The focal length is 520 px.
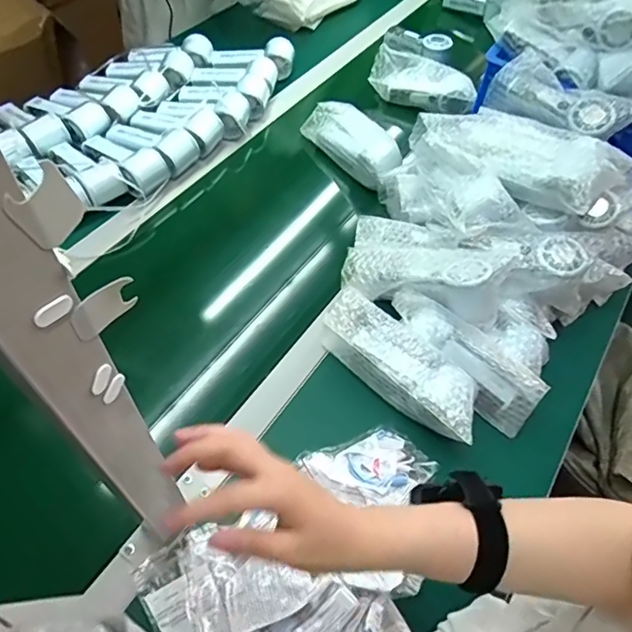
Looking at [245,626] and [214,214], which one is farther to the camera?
[214,214]

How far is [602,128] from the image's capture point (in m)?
0.686

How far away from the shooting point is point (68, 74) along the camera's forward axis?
4.386 ft

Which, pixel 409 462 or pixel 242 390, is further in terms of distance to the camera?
pixel 242 390

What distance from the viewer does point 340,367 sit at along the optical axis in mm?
645

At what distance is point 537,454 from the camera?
603mm

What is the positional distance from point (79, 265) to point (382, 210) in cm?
46.0

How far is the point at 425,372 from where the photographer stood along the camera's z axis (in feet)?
1.901

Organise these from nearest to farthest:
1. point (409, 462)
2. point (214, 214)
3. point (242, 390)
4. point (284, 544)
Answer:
point (284, 544) → point (409, 462) → point (242, 390) → point (214, 214)

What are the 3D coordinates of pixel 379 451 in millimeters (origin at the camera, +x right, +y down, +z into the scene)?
(70, 151, 575)

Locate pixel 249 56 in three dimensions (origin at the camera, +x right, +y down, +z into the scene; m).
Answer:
(-0.124, -0.486, 0.968)

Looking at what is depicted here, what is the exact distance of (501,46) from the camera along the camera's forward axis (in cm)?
78.8

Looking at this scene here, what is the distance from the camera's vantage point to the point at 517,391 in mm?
569

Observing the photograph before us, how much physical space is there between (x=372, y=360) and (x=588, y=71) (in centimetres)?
51.2

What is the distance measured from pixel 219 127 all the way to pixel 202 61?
217 mm

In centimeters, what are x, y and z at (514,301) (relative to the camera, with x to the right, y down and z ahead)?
(24.7, -1.8, 64.1)

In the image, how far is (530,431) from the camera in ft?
1.988

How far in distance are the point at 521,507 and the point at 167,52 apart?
0.936 meters

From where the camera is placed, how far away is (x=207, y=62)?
96.0 centimetres

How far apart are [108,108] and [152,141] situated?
10.6 cm

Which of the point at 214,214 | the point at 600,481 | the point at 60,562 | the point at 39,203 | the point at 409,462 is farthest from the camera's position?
the point at 214,214

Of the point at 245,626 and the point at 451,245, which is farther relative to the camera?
the point at 451,245

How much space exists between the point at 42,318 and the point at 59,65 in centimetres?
137.3
